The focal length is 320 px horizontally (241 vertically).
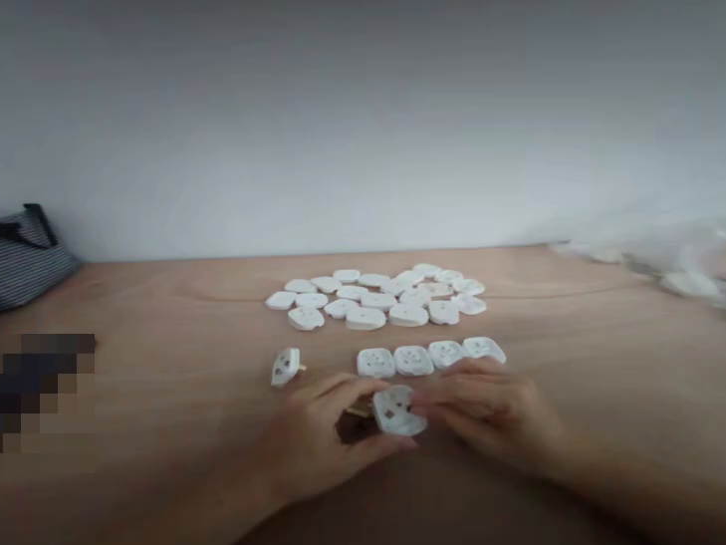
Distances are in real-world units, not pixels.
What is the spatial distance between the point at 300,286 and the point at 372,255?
180mm

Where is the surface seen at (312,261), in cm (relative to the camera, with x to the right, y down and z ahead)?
(-9.8, -3.0, 62.9)

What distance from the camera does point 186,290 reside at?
0.539 m

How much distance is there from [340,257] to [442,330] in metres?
0.294

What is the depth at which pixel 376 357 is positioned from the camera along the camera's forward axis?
1.207 ft

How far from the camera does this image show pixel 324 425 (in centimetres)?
23.6

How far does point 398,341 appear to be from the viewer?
0.395 metres

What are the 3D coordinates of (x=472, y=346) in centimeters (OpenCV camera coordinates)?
(12.6, 11.1, 38.2)

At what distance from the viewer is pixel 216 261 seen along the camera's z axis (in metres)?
0.644

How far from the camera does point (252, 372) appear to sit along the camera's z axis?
36.3 centimetres

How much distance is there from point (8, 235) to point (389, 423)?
2.181 feet

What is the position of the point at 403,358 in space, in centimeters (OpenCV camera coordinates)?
(4.4, 12.3, 36.7)

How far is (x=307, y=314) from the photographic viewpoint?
0.442 meters

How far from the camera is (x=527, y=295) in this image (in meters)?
0.488

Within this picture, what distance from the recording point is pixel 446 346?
1.260ft

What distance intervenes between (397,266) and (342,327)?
212mm
